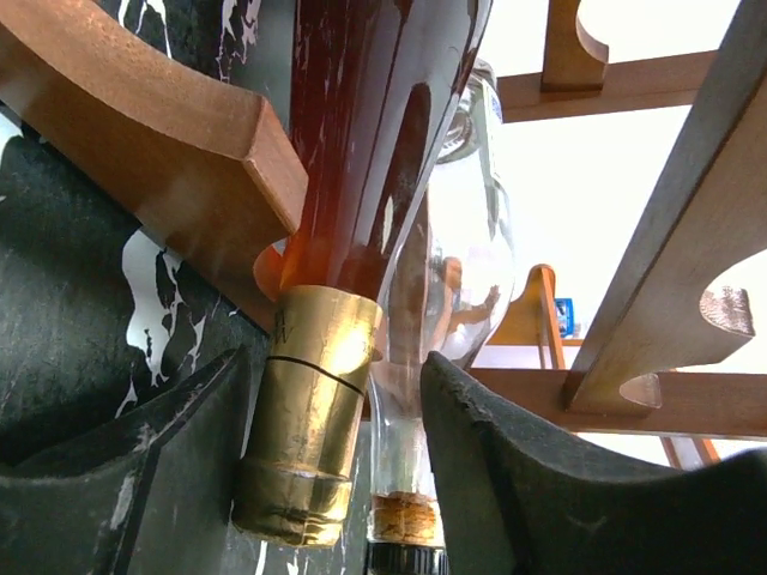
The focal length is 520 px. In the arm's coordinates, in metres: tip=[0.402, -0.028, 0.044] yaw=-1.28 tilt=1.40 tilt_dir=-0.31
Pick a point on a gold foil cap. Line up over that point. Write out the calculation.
Gold foil cap: at (293, 484)
Going straight down, the gripper lands at: (215, 352)
Offset right in the picture ≈ -0.030 m, after correcting for the viewing angle (in raw pixels, the point is right of the landing spot)
Offset up in the picture ≈ -0.028 m
Picture right, in the arm's axes = (cos(yaw), sin(yaw)) = (cos(-1.28), sin(-1.28)) = (0.287, -0.958)
Picture up, in the arm's axes = (-sin(yaw), cos(yaw)) = (0.958, 0.287)
Move = offset right × picture right + offset up × picture up = -0.030 × (0.287, -0.958) + (-0.028) × (0.958, 0.287) = (-0.035, 0.021) m
Target = tip + move = (0.402, -0.028) + (-0.035, 0.021) = (0.367, -0.007) m
Distance to move = √((-0.035)² + 0.021²) = 0.041 m
Lined up to begin with (within 0.02 m)? 0.041 ≥ 0.02, so no
